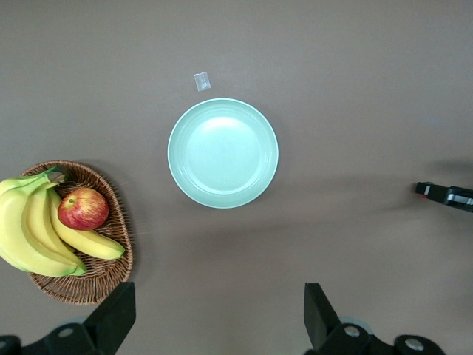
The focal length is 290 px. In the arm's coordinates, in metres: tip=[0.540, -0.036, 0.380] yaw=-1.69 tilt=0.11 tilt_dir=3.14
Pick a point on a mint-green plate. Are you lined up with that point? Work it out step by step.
Mint-green plate: at (222, 147)
Spot straight below the gripper: (230, 175)
Gap right in the image ≈ -0.013 m
Gap up in the image ≈ 0.052 m
Image right, in the arm's axes = (cos(yaw), sin(yaw)) = (cos(-1.69), sin(-1.69)) = (-0.119, -0.993)
Image up, in the arm's axes = (-sin(yaw), cos(yaw)) = (0.993, -0.119)
Move = gap right × image right + gap up × image up = -0.013 × (-0.119, -0.993) + 0.052 × (0.993, -0.119) = (0.053, 0.007) m
New position = tip + move = (0.540, -0.036) + (0.053, 0.007) = (0.593, -0.029) m
Distance to move = √(0.053² + 0.007²) = 0.053 m
Lined up (within 0.02 m)? 0.053 ≥ 0.02, so no
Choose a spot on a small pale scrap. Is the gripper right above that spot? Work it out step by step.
Small pale scrap: at (202, 81)
Spot straight below the gripper: (230, 175)
Gap right in the image ≈ -0.046 m
Gap up in the image ≈ 0.171 m
Image right, in the arm's axes = (cos(yaw), sin(yaw)) = (cos(-1.69), sin(-1.69)) = (-0.119, -0.993)
Image up, in the arm's axes = (-sin(yaw), cos(yaw)) = (0.993, -0.119)
Move = gap right × image right + gap up × image up = -0.046 × (-0.119, -0.993) + 0.171 × (0.993, -0.119) = (0.175, 0.025) m
New position = tip + move = (0.540, -0.036) + (0.175, 0.025) = (0.715, -0.011) m
Distance to move = √(0.175² + 0.025²) = 0.177 m
Lined up (within 0.02 m)? 0.177 ≥ 0.02, so no
